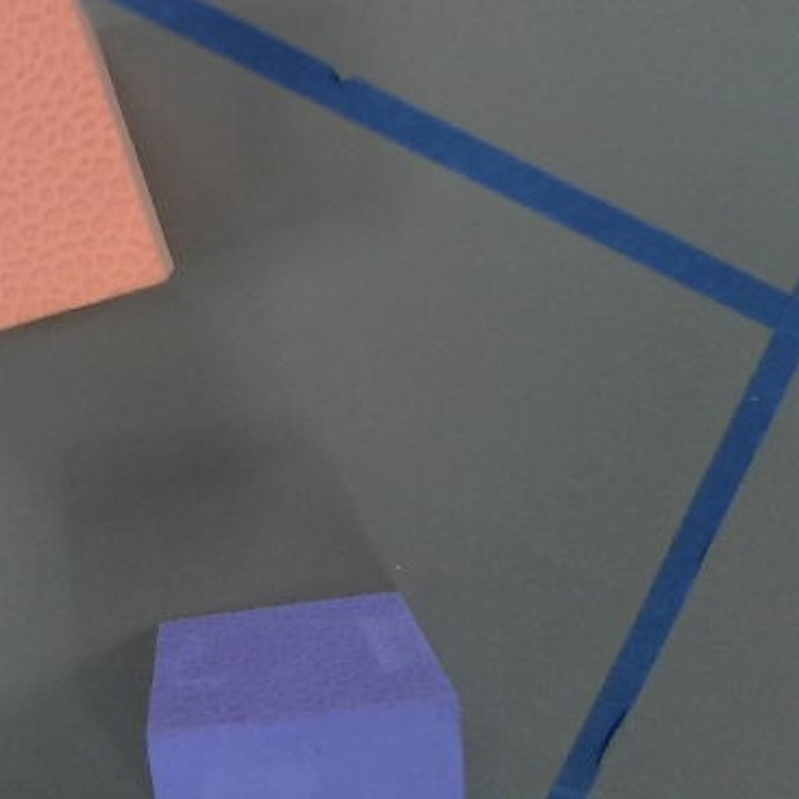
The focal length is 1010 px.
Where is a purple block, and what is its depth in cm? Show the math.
Location: (303, 717)
Endpoints: (151, 715), (458, 715)
Apparent size = 458 - 151 = 307 px
Real size: about 5.7 cm
Depth = focal length * real size / apparent size = 1010 * 5.7 / 307 = 18.8 cm
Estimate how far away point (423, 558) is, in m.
0.251
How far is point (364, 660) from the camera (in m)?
0.208
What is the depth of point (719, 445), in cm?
25.5
